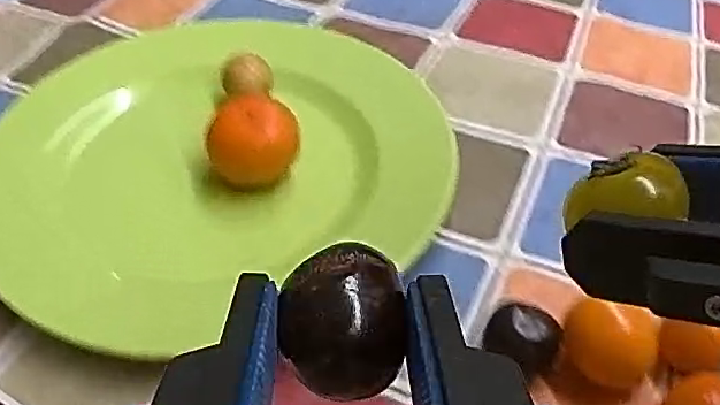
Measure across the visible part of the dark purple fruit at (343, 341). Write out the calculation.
Actual size ≈ 2.9 cm
Edge pixels: (343, 243), (343, 402)
Size in pixels = 402 - 243 = 159 px
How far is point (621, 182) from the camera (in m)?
0.144
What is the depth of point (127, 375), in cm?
23.4
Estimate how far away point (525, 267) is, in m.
0.272
